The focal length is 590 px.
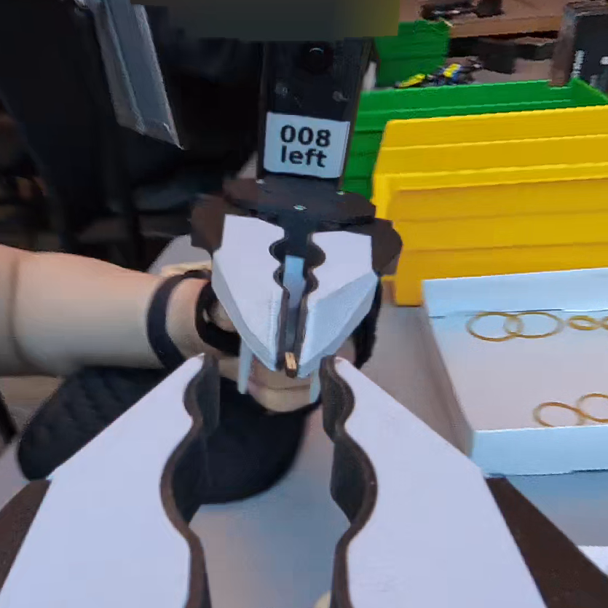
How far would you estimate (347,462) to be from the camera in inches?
3.90

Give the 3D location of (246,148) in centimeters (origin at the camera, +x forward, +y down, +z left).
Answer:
(112.7, -26.1, 10.6)

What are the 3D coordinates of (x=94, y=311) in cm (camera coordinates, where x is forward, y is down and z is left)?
(41.2, 1.0, 14.8)

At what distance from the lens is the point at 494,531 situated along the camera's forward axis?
0.265ft

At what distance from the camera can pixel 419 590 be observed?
0.231 ft

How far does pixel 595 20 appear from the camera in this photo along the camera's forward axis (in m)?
1.034

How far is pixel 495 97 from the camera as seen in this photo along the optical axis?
2.776 ft

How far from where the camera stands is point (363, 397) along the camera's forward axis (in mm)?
114

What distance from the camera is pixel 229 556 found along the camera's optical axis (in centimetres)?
28.7

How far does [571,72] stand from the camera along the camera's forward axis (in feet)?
3.545

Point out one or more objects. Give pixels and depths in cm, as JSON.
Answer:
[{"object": "green bin", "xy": [473, 98], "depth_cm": 84.9}]
